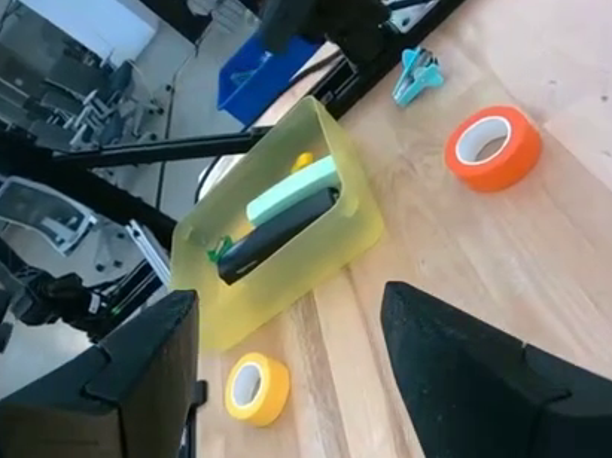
I want to know how far pixel x=322, y=202 is from the camera. I need it in centimeters.
Approximately 46 cm
How distant is pixel x=322, y=202 from pixel x=23, y=92? I need it in centimeters.
Approximately 484 cm
Let me know the depth of pixel x=498, y=197. I need it in centimeters.
Approximately 37 cm
